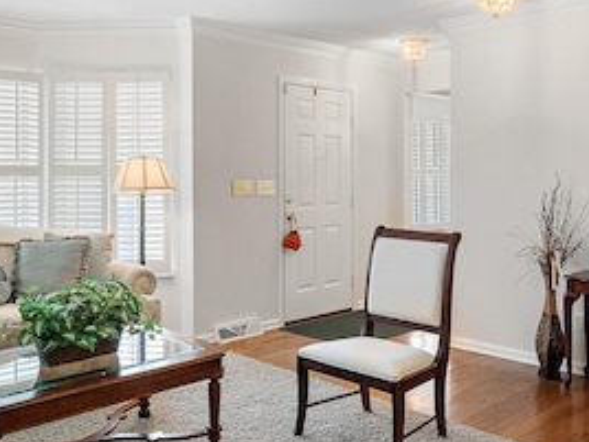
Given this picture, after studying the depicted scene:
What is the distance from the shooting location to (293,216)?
5.83 meters

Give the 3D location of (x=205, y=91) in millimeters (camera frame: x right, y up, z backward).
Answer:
(-690, 993, -5081)

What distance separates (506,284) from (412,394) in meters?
1.31

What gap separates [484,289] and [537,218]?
2.12 feet

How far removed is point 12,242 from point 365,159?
347 cm

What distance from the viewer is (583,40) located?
450 cm

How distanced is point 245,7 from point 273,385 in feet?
8.29

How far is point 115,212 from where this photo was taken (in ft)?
16.9

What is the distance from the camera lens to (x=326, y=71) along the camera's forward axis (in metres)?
6.09

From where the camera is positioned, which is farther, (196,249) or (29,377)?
(196,249)

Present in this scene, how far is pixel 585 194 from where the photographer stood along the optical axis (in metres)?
4.54

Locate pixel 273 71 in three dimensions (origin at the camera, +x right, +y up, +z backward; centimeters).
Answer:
(-19, 125, -560)

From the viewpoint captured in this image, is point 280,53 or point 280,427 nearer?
point 280,427

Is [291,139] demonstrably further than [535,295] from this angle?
Yes

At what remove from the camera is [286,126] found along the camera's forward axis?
573cm

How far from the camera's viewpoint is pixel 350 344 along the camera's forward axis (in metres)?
3.40

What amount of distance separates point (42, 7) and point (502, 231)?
3.57 metres

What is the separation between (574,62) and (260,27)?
2.26 metres

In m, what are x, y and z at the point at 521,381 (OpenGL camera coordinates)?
(1.41, -1.00, -4.41)

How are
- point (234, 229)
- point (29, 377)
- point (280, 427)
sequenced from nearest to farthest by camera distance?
point (29, 377) → point (280, 427) → point (234, 229)

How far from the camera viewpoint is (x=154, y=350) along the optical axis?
316 centimetres

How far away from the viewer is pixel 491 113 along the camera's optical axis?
4.93 metres

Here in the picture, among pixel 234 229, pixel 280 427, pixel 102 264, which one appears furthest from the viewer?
pixel 234 229
